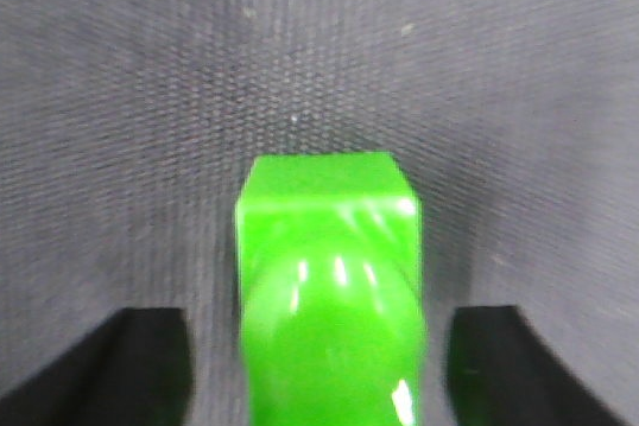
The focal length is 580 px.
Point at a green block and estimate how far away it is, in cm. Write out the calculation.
Pixel: (329, 223)
Edge pixels: (242, 326), (422, 319)
Apparent size = sqrt((422 - 242)^2 + (326 - 319)^2) = 180 px
True size ≈ 3.0 cm
Depth = focal length * true size / apparent size = 580 * 3.0 / 180 = 9.7 cm
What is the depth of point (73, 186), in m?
0.134
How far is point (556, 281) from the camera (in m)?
0.140
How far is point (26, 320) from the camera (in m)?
0.143
